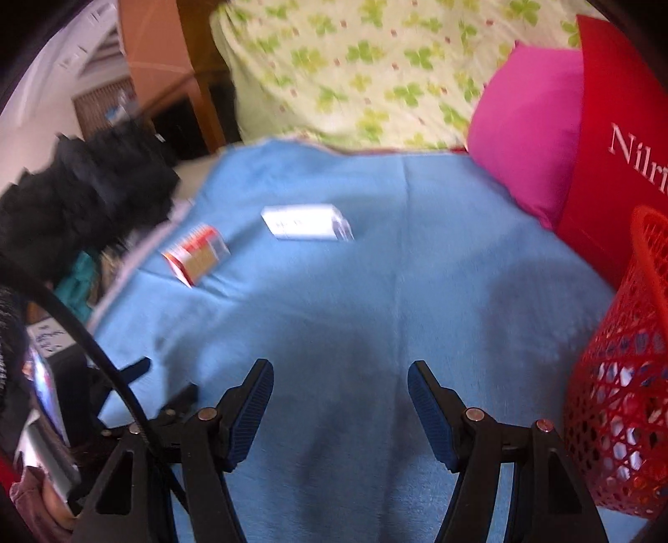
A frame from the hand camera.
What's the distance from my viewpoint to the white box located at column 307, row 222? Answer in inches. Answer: I'd say 12.1 in.
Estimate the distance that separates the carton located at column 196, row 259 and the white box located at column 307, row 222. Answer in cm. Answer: Roughly 16.2 cm.
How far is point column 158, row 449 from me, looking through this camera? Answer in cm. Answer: I'd say 6.1 cm.
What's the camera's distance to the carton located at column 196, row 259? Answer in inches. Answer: Roughly 12.3 in.
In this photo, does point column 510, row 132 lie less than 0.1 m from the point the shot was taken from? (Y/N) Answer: N
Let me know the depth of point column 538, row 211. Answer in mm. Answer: It's roughly 274 mm from the lens.
